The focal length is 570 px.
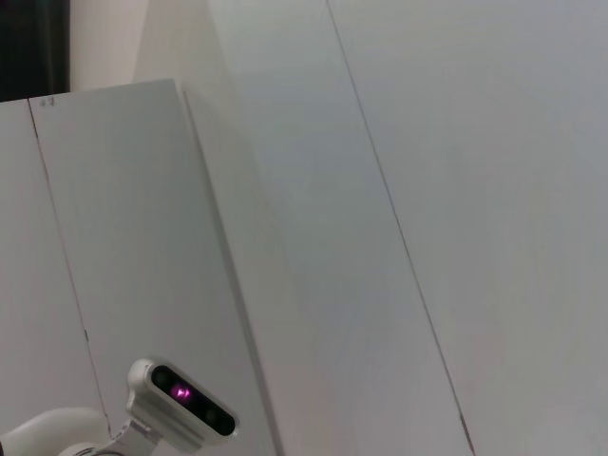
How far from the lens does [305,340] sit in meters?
1.154

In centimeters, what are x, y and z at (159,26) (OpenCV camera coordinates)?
(-42.2, -57.2, 162.0)

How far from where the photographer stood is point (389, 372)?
33.31 inches

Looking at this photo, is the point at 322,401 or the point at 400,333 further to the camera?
the point at 322,401

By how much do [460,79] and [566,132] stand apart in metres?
0.136

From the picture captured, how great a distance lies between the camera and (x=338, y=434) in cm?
106.7

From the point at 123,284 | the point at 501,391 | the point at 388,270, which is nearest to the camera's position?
the point at 501,391

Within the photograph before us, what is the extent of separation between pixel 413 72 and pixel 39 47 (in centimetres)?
327.7

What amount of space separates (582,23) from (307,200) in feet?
1.786

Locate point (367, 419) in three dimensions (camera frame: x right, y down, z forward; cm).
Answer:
(9.3, 30.8, 94.4)

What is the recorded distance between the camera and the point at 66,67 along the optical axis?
10.965ft

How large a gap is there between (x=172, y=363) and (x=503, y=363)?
98.6 cm

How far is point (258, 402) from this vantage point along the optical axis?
1.466 metres

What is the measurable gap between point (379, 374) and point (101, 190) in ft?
2.969

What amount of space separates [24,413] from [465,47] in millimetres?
1265

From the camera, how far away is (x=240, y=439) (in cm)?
144.7

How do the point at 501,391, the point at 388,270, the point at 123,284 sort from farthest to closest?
the point at 123,284, the point at 388,270, the point at 501,391

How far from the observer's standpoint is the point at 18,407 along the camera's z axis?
1.336 metres

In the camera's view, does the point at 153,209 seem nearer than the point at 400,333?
No

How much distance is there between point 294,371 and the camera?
1.235 meters

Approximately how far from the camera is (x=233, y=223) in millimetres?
1421

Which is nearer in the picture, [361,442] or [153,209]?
[361,442]

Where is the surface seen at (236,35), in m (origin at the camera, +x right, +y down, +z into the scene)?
(-0.136, -0.357, 1.058)
